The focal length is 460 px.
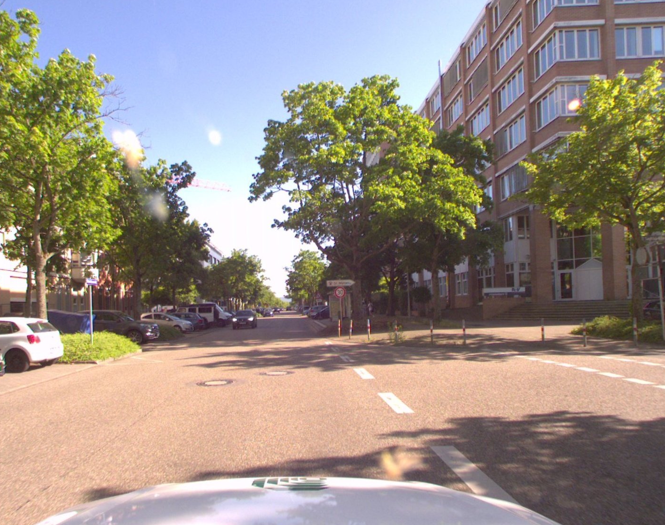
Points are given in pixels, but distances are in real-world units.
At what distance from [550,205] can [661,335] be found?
5.85 meters

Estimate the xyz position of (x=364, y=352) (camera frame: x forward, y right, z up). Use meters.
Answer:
(14.45, 0.93, -2.82)

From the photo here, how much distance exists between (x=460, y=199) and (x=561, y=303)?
39.3ft

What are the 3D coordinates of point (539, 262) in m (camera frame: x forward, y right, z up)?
(32.23, 13.47, -0.14)

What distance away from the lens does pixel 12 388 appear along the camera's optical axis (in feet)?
29.2

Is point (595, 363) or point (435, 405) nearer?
point (435, 405)

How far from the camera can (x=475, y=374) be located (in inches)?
383

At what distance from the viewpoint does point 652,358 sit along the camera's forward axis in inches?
457

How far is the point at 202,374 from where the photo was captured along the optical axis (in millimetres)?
10190

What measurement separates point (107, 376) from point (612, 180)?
16.1m

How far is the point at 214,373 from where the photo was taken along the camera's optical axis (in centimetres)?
1018

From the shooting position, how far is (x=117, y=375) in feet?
34.3

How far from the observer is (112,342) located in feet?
51.1

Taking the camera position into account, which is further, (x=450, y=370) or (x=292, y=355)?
(x=292, y=355)

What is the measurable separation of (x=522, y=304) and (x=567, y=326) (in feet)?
31.2

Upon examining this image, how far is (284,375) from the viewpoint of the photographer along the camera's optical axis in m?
9.72

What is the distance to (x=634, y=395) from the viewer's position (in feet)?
23.7

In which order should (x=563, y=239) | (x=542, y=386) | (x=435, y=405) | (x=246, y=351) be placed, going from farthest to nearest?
1. (x=563, y=239)
2. (x=246, y=351)
3. (x=542, y=386)
4. (x=435, y=405)

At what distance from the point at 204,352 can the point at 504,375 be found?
1005cm

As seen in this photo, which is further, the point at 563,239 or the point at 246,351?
the point at 563,239

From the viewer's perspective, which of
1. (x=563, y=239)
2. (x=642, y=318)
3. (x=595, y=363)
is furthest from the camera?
(x=563, y=239)

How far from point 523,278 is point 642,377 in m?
28.5

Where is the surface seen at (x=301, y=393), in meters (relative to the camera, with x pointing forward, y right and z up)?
(7.51, -0.55, -2.18)
